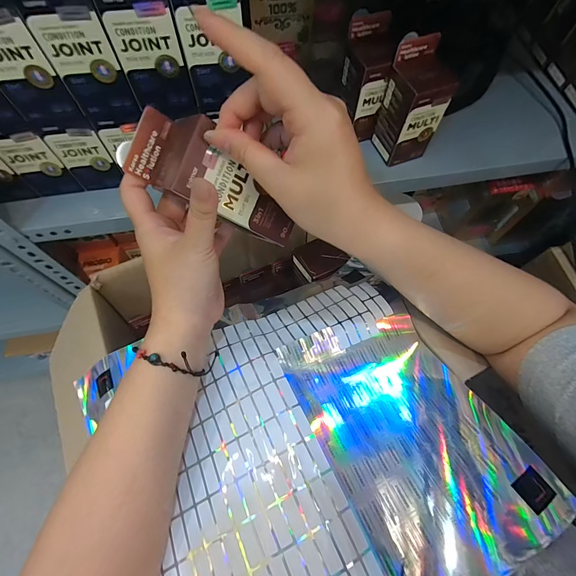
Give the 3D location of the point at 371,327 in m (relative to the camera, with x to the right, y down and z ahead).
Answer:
(0.085, 0.040, 0.326)

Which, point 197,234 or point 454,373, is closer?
point 197,234

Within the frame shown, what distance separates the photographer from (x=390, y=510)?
24.2cm

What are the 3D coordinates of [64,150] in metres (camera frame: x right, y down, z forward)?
(-0.263, -0.162, 0.379)

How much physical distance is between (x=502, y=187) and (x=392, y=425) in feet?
1.946

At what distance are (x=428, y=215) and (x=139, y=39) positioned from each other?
29.58 inches

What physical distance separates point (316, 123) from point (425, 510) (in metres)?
0.283

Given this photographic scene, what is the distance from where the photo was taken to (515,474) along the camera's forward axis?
0.238m

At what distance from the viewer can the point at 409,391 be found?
302 mm

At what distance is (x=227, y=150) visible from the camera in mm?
223

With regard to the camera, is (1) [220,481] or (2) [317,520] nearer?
(2) [317,520]

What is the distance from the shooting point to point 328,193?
0.210m

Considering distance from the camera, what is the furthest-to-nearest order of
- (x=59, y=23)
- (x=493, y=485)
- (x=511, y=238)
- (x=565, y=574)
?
(x=511, y=238)
(x=59, y=23)
(x=493, y=485)
(x=565, y=574)

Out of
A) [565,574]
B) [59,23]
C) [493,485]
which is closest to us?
[565,574]

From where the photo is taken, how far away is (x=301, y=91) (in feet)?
0.577

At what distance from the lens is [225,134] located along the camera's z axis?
217mm

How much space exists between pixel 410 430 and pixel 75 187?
497 mm

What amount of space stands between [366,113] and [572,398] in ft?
1.296

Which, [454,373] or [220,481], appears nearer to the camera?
[220,481]

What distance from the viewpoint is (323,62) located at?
0.613m

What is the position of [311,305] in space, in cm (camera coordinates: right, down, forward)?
(2.5, 1.9, 34.8)

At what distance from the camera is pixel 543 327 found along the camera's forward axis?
275 mm

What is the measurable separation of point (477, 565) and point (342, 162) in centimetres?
28.3
